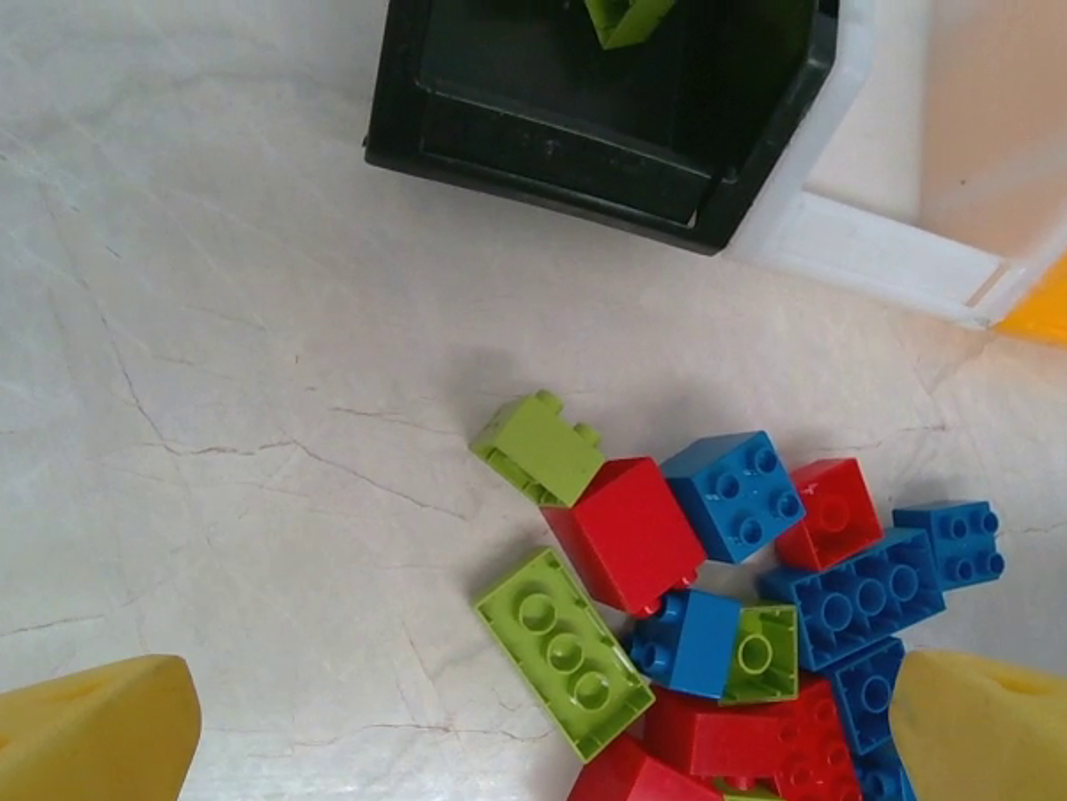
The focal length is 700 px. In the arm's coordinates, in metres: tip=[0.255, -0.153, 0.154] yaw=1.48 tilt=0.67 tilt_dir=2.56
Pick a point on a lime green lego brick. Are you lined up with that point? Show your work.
Lime green lego brick: at (766, 668)
Spot straight below the gripper: (391, 591)
Gap right in the picture ≈ 0.126 m
Gap up in the picture ≈ -0.031 m
Picture right, in the arm's axes = (cos(yaw), sin(yaw)) = (cos(1.48), sin(1.48)) = (0.091, 0.996)
Picture up, in the arm's axes = (-sin(yaw), cos(yaw)) = (-0.996, 0.091)
Move = gap right * picture right + gap up * picture up = 0.126 * (0.091, 0.996) + (-0.031) * (-0.996, 0.091) = (0.042, 0.123) m
Target = tip + move = (0.255, -0.153) + (0.042, 0.123) = (0.297, -0.030) m
Distance to move = sqrt(0.042^2 + 0.123^2) = 0.130 m
Lined up (within 0.02 m)? 0.130 >= 0.02, so no
